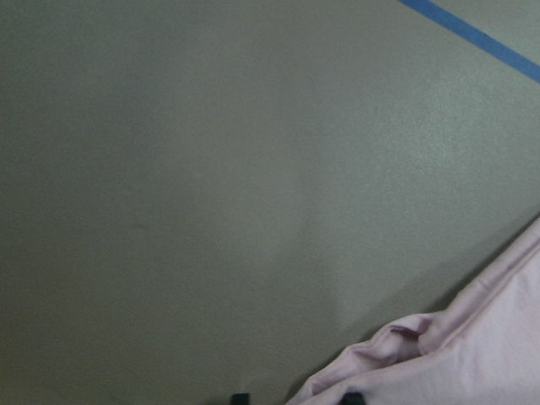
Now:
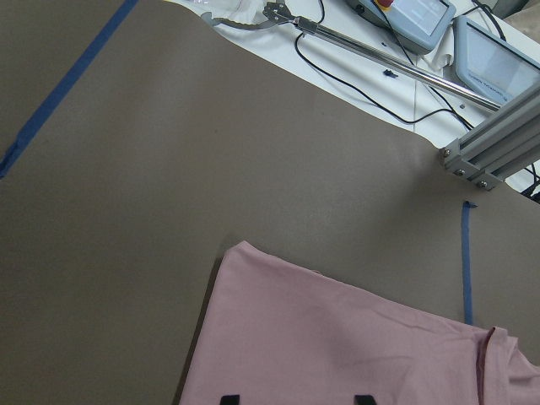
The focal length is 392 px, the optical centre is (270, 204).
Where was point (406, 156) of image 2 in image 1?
out of view
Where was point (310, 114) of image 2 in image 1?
out of view
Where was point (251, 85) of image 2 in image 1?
out of view
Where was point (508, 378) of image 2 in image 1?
out of view
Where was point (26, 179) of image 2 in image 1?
out of view
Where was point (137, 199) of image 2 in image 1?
out of view
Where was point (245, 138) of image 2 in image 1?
out of view
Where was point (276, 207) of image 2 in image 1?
out of view
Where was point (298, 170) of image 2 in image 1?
out of view
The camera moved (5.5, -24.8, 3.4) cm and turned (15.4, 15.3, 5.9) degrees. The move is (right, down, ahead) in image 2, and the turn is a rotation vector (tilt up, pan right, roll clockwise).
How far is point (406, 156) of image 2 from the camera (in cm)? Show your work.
In image 1: out of view, so can't triangulate
Estimated depth ≈ 43.2 cm
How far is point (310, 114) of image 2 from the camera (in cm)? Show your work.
In image 1: out of view, so can't triangulate
Estimated depth ≈ 40.4 cm
